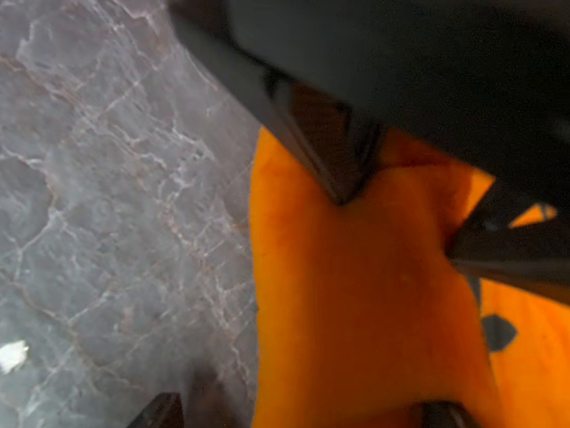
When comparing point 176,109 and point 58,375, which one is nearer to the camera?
point 58,375

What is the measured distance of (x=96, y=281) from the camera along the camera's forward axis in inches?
4.22

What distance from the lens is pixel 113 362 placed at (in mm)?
106

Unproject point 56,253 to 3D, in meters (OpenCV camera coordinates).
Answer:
(-0.066, 0.011, 0.105)

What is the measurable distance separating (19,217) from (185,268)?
0.157ft

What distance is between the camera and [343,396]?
0.323ft

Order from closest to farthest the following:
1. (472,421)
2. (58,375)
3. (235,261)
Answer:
(472,421) < (58,375) < (235,261)

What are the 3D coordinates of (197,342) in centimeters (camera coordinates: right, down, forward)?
(-2.8, 3.9, 11.5)

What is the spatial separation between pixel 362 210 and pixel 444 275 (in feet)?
0.11

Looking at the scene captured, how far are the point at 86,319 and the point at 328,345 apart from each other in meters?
0.07

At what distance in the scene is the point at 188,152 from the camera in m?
0.12

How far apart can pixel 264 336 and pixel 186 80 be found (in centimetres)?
8.7

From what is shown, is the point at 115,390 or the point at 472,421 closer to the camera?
the point at 472,421

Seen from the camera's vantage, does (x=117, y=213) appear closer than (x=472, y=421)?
No

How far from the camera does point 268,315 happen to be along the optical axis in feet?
0.36

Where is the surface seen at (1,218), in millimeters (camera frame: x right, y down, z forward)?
(-79, 1, 101)

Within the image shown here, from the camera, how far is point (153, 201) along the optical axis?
117 millimetres

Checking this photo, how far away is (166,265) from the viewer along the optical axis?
11.5 cm

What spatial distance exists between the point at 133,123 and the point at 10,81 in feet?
0.11

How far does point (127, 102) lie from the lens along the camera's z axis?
0.12 meters

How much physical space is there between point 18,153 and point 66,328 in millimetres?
49

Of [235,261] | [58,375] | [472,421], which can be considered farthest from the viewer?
[235,261]

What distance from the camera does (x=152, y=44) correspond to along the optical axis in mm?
125
